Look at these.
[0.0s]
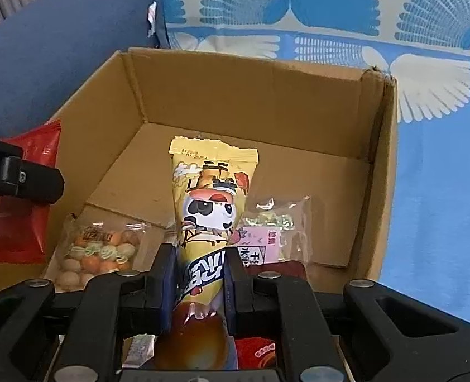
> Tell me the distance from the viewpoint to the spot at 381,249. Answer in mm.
228 mm
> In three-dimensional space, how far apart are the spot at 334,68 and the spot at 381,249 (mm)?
189 mm
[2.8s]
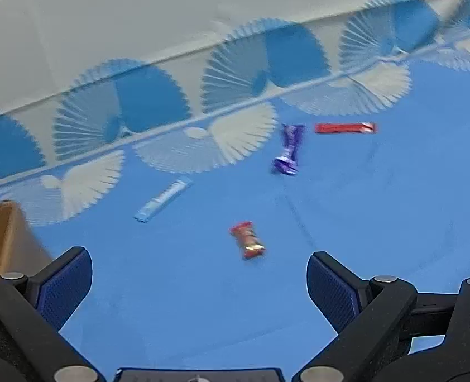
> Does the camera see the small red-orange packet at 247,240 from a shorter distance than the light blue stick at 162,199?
Yes
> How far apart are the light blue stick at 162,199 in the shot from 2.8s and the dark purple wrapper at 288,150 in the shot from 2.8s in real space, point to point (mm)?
211 mm
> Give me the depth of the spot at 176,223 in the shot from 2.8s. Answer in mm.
603 mm
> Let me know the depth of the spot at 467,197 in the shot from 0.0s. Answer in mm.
388 mm
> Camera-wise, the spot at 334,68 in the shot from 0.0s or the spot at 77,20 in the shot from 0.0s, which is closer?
The spot at 334,68 in the shot from 0.0s
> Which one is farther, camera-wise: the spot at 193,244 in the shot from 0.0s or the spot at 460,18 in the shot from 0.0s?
The spot at 460,18 in the shot from 0.0s
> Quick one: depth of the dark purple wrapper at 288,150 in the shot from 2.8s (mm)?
647 mm
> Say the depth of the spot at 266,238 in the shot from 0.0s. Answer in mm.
340 mm
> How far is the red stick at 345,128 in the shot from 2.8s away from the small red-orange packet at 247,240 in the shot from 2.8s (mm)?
275 mm
